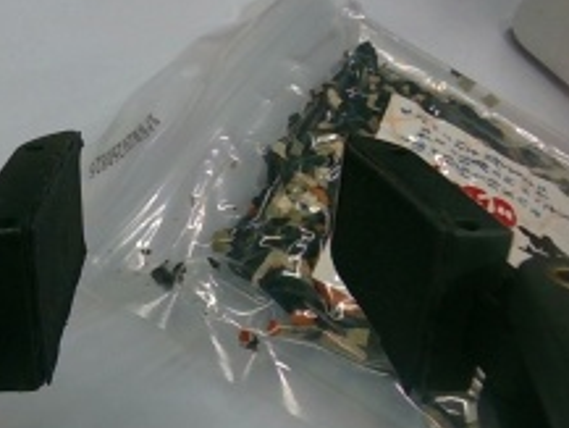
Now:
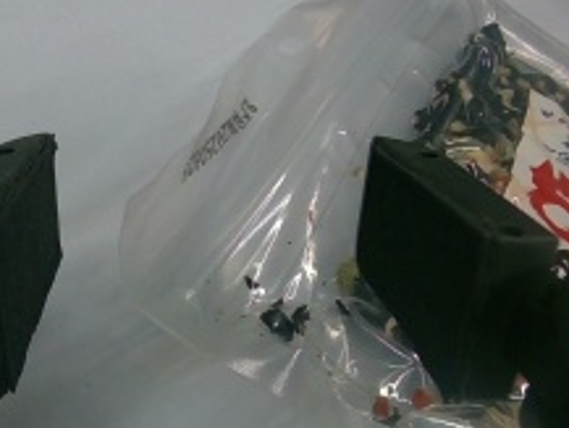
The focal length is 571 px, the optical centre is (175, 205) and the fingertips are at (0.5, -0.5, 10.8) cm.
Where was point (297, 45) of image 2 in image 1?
[197, 70]
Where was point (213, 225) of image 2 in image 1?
[118, 210]
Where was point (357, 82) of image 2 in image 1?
[242, 96]
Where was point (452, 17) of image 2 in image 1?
[331, 38]
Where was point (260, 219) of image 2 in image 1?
[154, 204]
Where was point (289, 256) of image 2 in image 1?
[174, 229]
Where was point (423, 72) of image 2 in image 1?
[300, 84]
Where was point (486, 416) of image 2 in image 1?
[324, 336]
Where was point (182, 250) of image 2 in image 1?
[91, 229]
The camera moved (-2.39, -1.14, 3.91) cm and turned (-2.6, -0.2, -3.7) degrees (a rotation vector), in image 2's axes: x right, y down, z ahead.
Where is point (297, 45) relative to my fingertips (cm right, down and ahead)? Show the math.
Same point in image 1: (197, 70)
Lens distortion: small
Corrected for the turn = (197, 70) rotated by (2.6, 0.2, 3.7) degrees = (209, 44)
Parallax in x = 209 − 297 = -88 px
Pixels from centre = 209 − 175 = 34 px
Depth = (focal length × move right − pixels from centre × move ahead) ÷ parallax = (571 × (-2.39) − 34 × 3.91) ÷ (-88) = (-1364.69 − 132.94) ÷ (-88) = -1497.63 ÷ (-88) = 17.0 cm
Right of the camera = (x − centre x) × depth ÷ focal length = (297 − 175) × 17.0 ÷ 571 = 3.6 cm
Down from the camera = (y − centre y) × depth ÷ focal length = (45 − 205) × 17.0 ÷ 571 = -4.8 cm
Offset = (right, down, depth) − fingertips = (3.6, -4.8, 17.0) − (0.5, -0.5, 10.8) = (3.1, -4.3, 6.2) cm
Between the fingers? no
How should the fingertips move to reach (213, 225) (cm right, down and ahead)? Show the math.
Same point in image 1: (118, 210)
Lens distortion: small
Corrected for the turn = (118, 210) rotated by (2.6, 0.2, 3.7) degrees = (121, 180)
Parallax in x = 121 − 213 = -92 px
Pixels from centre = 121 − 175 = -54 px
Depth = (focal length × move right − pixels from centre × move ahead) ÷ parallax = (571 × (-2.39) − (-54) × 3.91) ÷ (-92) = (-1364.69 − (-211.14)) ÷ (-92) = -1153.55 ÷ (-92) = 12.5 cm
Right of the camera = (x − centre x) × depth ÷ focal length = (213 − 175) × 12.5 ÷ 571 = 0.8 cm
Down from the camera = (y − centre y) × depth ÷ focal length = (225 − 205) × 12.5 ÷ 571 = 0.4 cm
Offset = (right, down, depth) − fingertips = (0.8, 0.4, 12.5) − (0.5, -0.5, 10.8) = (0.3, 0.9, 1.7) cm
Between the fingers? maybe
